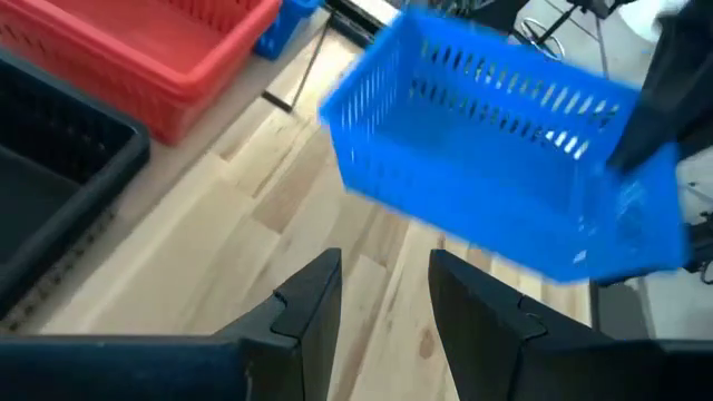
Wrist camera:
Q1. How far must I push the gripper forward so the fingertips line up with the red basket at (167, 39)?
A) 29 cm B) 17 cm
A1. B

Q2. How far left/right, up/down and in/out from the fingertips is the black basket at (72, 144)?
A) right by 14 cm / up by 3 cm / forward by 6 cm B) left by 14 cm / down by 3 cm / forward by 6 cm C) right by 14 cm / down by 3 cm / forward by 6 cm D) left by 14 cm / up by 3 cm / forward by 6 cm
A2. D

Q3. How far should the end effector advance along its axis to be level with the blue basket at (476, 128)?
A) 9 cm B) 13 cm C) 18 cm D) 27 cm
A3. C

